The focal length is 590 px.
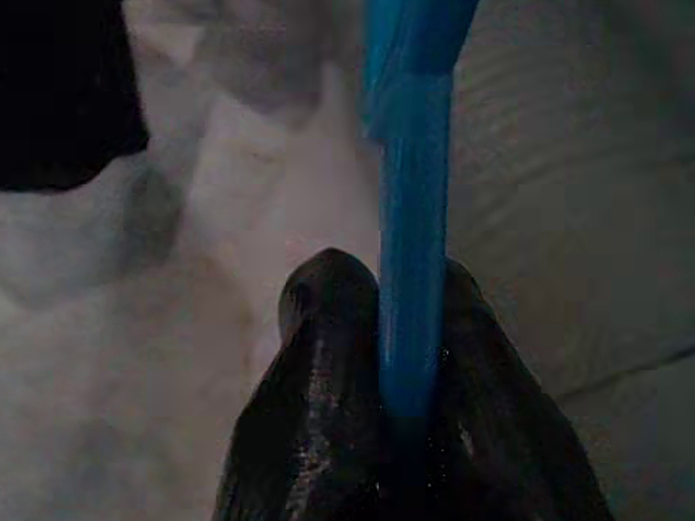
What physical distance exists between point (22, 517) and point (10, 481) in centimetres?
4.2

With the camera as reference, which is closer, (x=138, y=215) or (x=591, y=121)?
(x=591, y=121)

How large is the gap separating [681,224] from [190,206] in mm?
638

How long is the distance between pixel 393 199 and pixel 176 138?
87.8cm

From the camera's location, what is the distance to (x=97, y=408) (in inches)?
27.40

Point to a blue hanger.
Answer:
(417, 125)

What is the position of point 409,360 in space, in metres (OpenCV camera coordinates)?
(0.007, 0.011, 0.064)

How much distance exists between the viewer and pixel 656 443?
0.344m

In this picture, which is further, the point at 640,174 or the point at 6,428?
the point at 6,428

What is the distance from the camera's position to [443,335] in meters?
0.069

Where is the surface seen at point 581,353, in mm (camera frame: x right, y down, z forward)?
(150, 60, 381)

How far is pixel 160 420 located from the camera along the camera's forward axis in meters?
0.701

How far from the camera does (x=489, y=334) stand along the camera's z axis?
6.9 centimetres

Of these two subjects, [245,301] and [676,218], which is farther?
[245,301]

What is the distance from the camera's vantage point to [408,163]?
6.2 centimetres

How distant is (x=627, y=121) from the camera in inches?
16.69

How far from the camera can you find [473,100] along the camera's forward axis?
1.484 feet

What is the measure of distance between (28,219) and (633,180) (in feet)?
2.495
